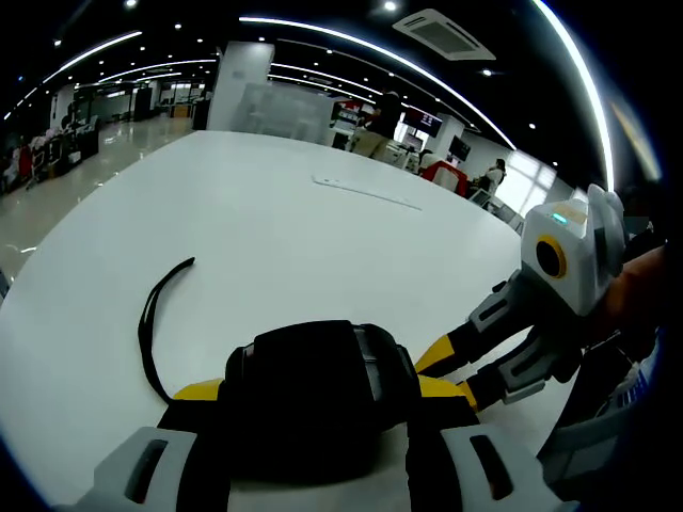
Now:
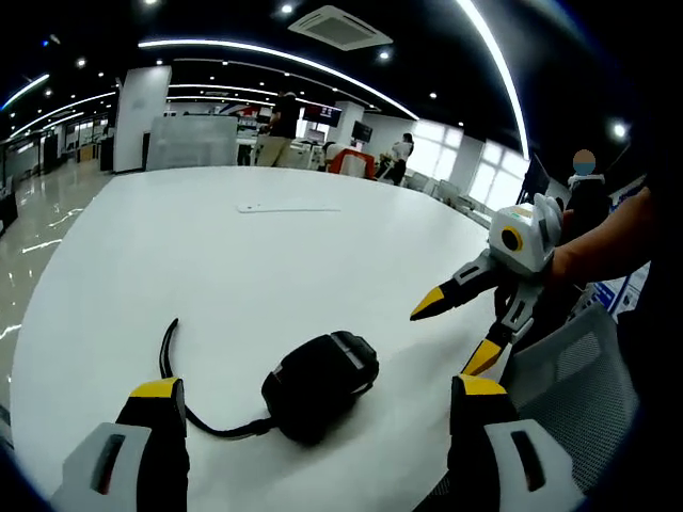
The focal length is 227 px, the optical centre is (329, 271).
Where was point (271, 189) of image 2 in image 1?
[354, 172]
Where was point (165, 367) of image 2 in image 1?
[151, 303]
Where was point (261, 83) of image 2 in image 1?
[366, 79]
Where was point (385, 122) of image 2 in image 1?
[484, 144]
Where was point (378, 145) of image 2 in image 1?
[473, 166]
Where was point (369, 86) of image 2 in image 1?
[470, 103]
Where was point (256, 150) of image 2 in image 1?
[352, 143]
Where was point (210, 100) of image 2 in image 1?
[313, 86]
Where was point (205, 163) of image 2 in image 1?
[296, 138]
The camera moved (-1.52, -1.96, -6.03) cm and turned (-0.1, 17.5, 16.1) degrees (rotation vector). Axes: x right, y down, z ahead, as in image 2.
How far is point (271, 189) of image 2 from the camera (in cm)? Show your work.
Same point in image 1: (354, 172)
Lens distortion: too large to triangulate
Depth ~ 68.8 cm
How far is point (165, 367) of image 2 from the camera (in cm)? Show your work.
Same point in image 1: (151, 303)
Lens distortion: too large to triangulate
Depth ~ 15.2 cm
